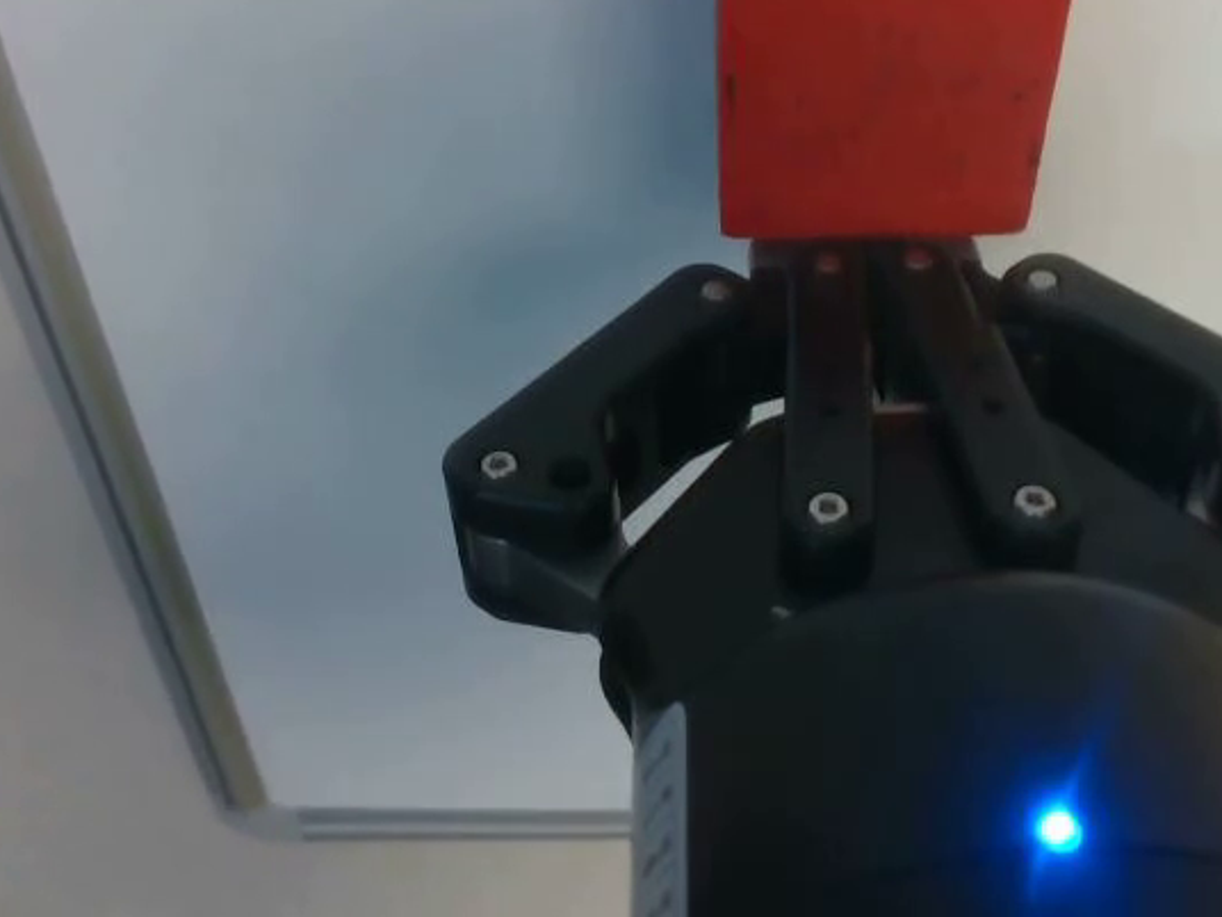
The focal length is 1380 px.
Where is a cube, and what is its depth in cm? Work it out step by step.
Pixel: (888, 23)
Edge pixels: (717, 31), (1063, 31)
Size in the image = 1063 - 717 = 346 px
Actual size ≈ 4.4 cm
Depth = focal length · actual size / size in the image = 1380 · 4.4 / 346 = 17.5 cm
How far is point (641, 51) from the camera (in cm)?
25.9
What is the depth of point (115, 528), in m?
0.356
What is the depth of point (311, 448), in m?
0.334
